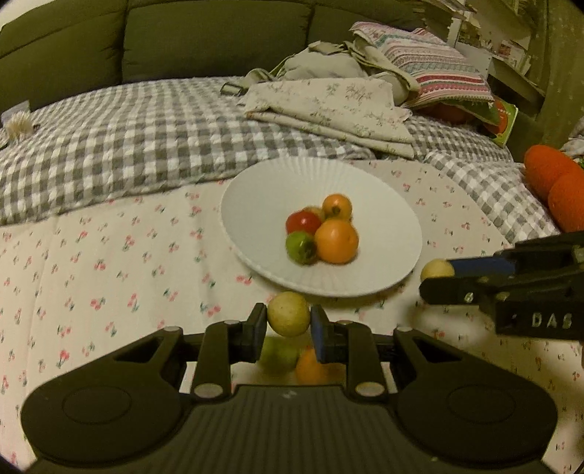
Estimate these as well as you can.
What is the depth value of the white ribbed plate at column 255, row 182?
31.2 centimeters
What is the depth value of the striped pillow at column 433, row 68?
51.5 centimeters
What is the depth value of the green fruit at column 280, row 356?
18.6 centimeters
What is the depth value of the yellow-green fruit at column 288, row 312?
15.2 centimeters
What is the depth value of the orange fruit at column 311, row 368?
17.4 centimeters
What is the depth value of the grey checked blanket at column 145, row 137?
32.6 centimeters
